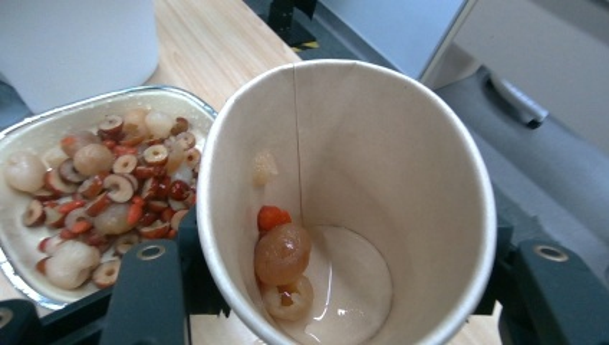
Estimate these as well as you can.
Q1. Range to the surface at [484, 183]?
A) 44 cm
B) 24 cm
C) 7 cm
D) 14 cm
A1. C)

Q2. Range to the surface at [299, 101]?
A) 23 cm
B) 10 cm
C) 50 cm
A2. B)

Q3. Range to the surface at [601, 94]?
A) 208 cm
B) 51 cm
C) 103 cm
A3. C)

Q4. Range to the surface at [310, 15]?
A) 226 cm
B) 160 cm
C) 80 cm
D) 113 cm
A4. B)

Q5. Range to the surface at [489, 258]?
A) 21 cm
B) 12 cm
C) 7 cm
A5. C)

